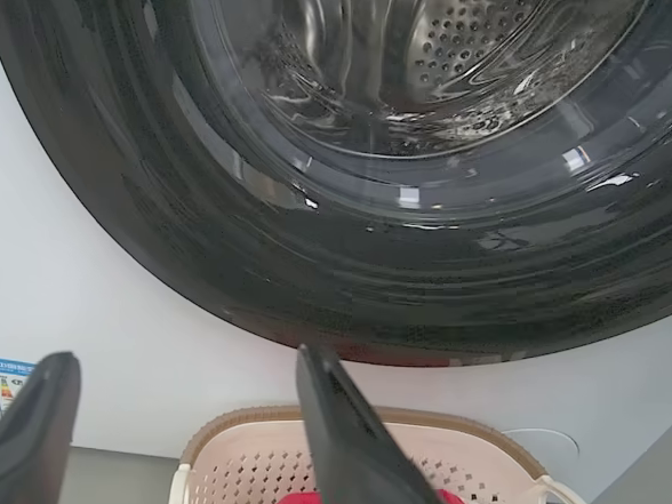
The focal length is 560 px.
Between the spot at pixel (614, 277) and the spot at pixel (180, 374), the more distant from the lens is the spot at pixel (180, 374).
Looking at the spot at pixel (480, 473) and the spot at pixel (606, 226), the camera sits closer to the spot at pixel (606, 226).
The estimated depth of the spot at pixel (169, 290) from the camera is 14.9 in.
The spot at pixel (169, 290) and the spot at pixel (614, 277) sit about 10.7 in from each other.
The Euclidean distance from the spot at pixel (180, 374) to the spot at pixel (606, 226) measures 11.9 in.
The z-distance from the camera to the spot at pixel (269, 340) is 15.4 in.
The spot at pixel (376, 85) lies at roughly 13.6 in from the camera.
